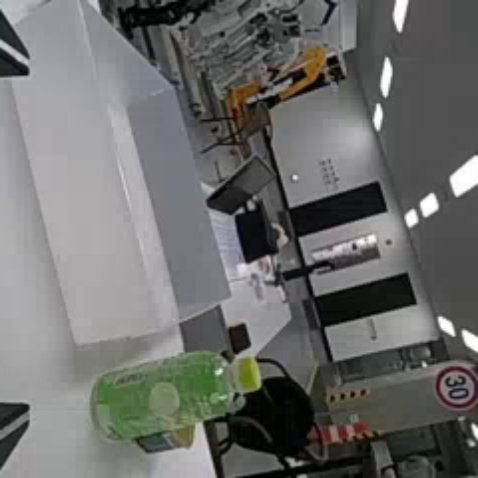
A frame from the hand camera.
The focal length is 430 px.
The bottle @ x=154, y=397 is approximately 6.1 cm in width.
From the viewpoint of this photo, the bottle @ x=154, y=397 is 38.4 cm away.
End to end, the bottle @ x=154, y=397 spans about 15.9 cm.
